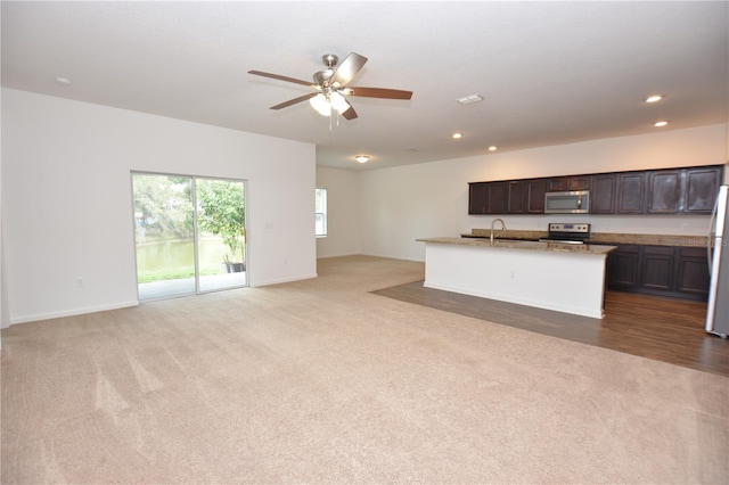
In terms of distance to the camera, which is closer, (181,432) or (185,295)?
(181,432)

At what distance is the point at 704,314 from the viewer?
174 inches

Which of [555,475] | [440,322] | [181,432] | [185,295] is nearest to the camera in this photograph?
[555,475]

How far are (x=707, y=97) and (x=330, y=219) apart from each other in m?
8.05

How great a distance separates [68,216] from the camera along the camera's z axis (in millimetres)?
4301

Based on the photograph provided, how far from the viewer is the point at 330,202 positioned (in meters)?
10.0

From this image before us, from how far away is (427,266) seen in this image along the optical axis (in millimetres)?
6199

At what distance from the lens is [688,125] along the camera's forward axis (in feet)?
17.3

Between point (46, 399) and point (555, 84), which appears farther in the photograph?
point (555, 84)

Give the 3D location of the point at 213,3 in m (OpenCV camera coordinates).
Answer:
(-1.04, -1.64, 2.28)

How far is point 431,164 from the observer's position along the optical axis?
889cm

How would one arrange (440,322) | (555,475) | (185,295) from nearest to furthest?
(555,475), (440,322), (185,295)

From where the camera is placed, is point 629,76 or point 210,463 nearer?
point 210,463

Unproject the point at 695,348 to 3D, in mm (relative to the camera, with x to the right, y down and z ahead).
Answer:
(3291, 1059, 3293)

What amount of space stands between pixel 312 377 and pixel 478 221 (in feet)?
20.8

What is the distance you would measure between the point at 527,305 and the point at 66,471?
5085 mm

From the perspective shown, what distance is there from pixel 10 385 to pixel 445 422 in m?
3.32

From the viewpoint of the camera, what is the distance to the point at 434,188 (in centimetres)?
886

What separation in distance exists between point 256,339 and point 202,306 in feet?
5.77

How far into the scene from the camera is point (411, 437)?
202 centimetres

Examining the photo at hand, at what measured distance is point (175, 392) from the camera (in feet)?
8.29

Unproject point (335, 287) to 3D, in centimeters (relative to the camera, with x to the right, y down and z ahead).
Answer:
(-53, 82, 604)

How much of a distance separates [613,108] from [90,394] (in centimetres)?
640
